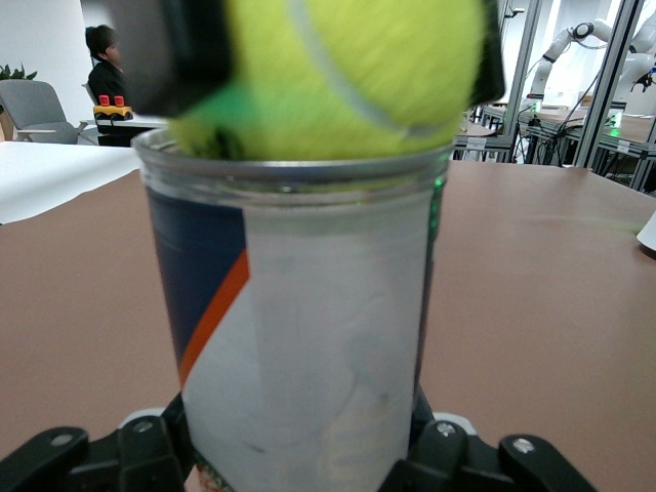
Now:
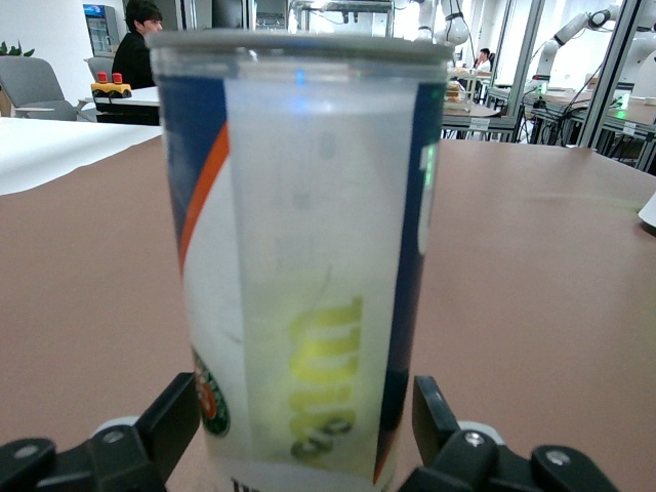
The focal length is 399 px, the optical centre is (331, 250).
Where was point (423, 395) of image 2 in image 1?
on the gripper
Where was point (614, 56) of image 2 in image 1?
[607, 77]
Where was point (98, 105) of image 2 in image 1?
[100, 127]
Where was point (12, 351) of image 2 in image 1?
[17, 389]
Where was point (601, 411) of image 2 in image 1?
[609, 446]
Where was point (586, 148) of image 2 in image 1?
[582, 168]
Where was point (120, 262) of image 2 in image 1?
[124, 293]
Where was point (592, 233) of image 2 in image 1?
[592, 256]
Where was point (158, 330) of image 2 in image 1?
[163, 365]
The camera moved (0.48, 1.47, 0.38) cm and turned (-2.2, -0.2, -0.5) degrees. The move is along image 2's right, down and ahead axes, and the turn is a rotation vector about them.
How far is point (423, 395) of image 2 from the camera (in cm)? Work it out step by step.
Match in image 1: it moves with the camera, so can't triangulate
Depth by eye: about 13.6 cm
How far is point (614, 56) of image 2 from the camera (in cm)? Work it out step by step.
Match in image 1: (607, 77)
Lens distortion: small
Corrected for the turn = (607, 77) rotated by (2.2, 0.2, 0.5) degrees = (616, 61)
Disparity in y = 61 - 56 = 5 px, too small to triangulate
Depth by eye: about 98.6 cm
